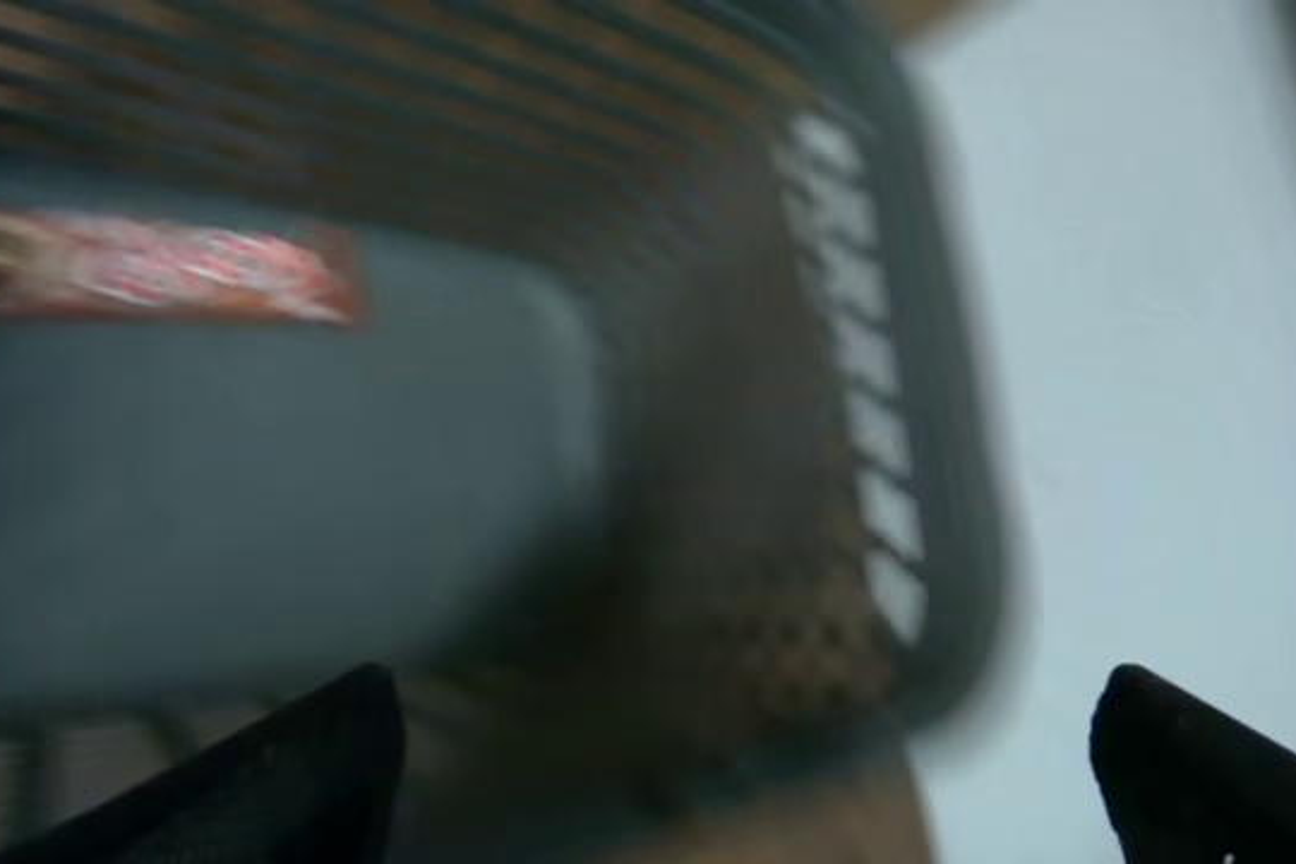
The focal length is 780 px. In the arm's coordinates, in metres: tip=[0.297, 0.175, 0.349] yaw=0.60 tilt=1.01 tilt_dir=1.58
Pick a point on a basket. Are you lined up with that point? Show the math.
Basket: at (601, 493)
Where the gripper would land if lowered vertically: (224, 688)
Error right in the picture ≈ 0.172 m
Error up in the picture ≈ 0.114 m
Picture right, in the arm's axes = (cos(yaw), sin(yaw)) = (cos(0.60), sin(0.60)) = (0.825, 0.565)
Picture up, in the arm's axes = (-sin(yaw), cos(yaw)) = (-0.565, 0.825)
Move = error right × picture right + error up × picture up = 0.172 × (0.825, 0.565) + 0.114 × (-0.565, 0.825) = (0.077, 0.191) m
Target = tip + move = (0.297, 0.175) + (0.077, 0.191) = (0.374, 0.366) m
Distance to move = √(0.077² + 0.191²) = 0.206 m
Lined up (within 0.02 m)? 0.206 ≥ 0.02, so no
